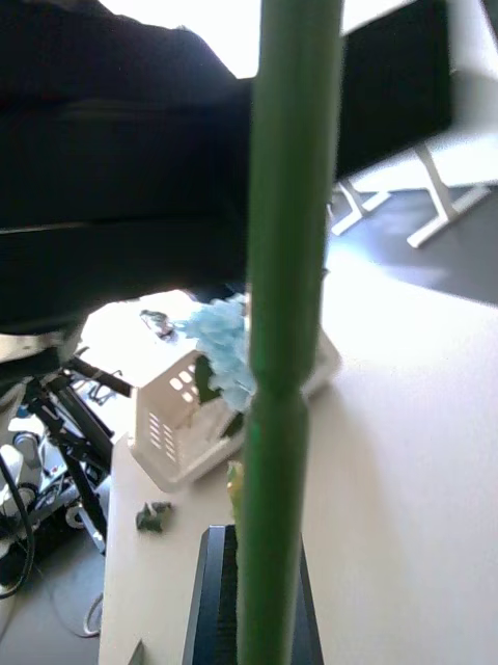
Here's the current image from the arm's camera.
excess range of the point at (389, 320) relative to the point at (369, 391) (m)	0.114
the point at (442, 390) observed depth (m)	0.533
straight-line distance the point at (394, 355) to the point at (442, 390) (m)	0.119
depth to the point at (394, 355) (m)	0.642
